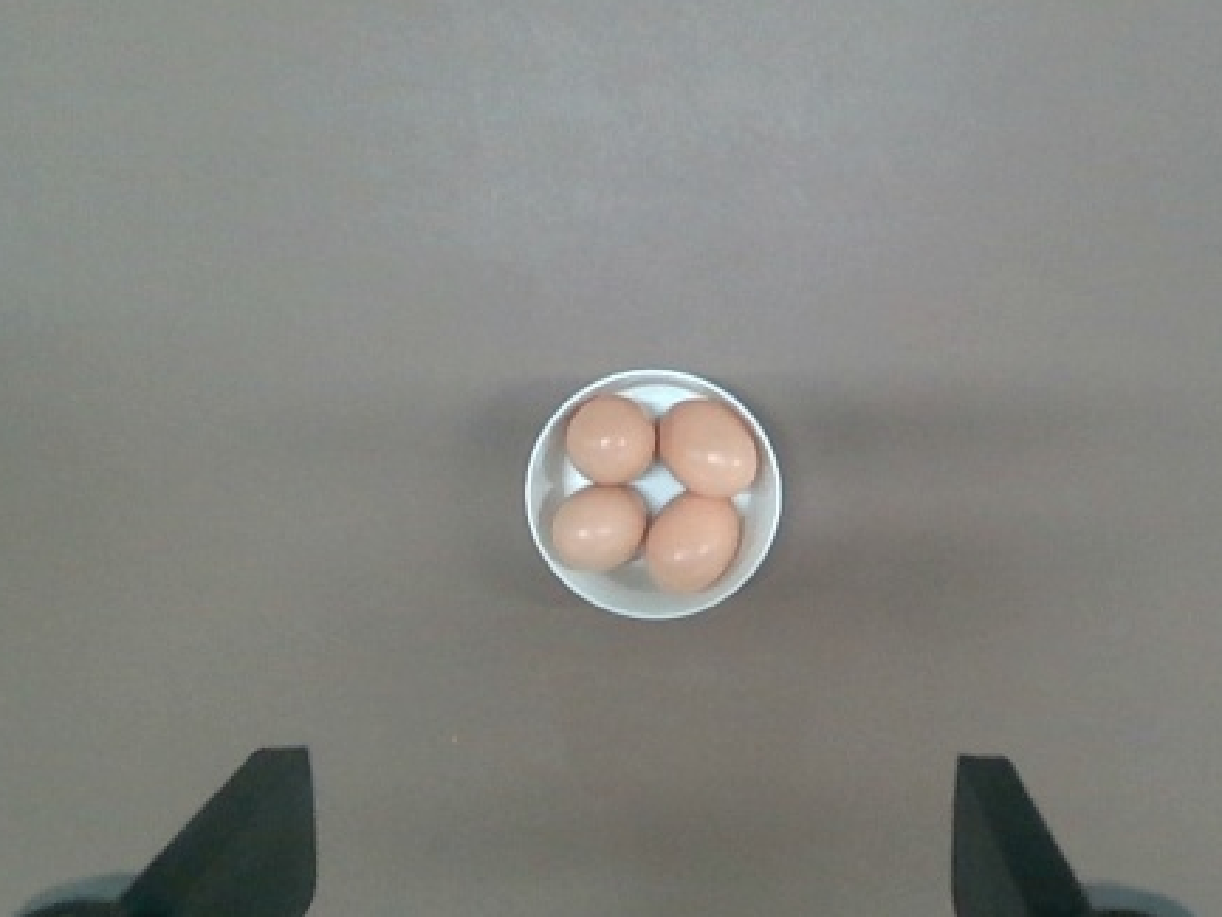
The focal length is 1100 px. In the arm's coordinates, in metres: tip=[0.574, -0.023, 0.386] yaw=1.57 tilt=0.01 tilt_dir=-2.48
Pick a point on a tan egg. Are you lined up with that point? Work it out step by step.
Tan egg: at (692, 537)
Where the gripper would land: (690, 434)
Offset right in the image ≈ 0.001 m
Offset up in the image ≈ -0.048 m
Image right, in the arm's axes = (cos(yaw), sin(yaw)) = (cos(1.57), sin(1.57)) = (0.001, 1.000)
Image up, in the arm's axes = (-sin(yaw), cos(yaw)) = (-1.000, 0.001)
Move = offset right · image right + offset up · image up = 0.001 · (0.001, 1.000) + (-0.048) · (-1.000, 0.001) = (0.048, 0.001) m
Target = tip + move = (0.574, -0.023) + (0.048, 0.001) = (0.622, -0.022) m
Length of the move = √(0.048² + 0.001²) = 0.048 m
Lined up (within 0.02 m)? 0.048 ≥ 0.02, so no
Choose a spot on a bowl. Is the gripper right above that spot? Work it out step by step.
Bowl: at (625, 591)
Where the gripper would land: (690, 434)
Offset right in the image ≈ -0.032 m
Offset up in the image ≈ -0.076 m
Image right, in the arm's axes = (cos(yaw), sin(yaw)) = (cos(1.57), sin(1.57)) = (0.001, 1.000)
Image up, in the arm's axes = (-sin(yaw), cos(yaw)) = (-1.000, 0.001)
Move = offset right · image right + offset up · image up = -0.032 · (0.001, 1.000) + (-0.076) · (-1.000, 0.001) = (0.076, -0.032) m
Target = tip + move = (0.574, -0.023) + (0.076, -0.032) = (0.650, -0.055) m
Length of the move = √(0.076² + (-0.032)²) = 0.082 m
Lined up (within 0.02 m)? 0.082 ≥ 0.02, so no
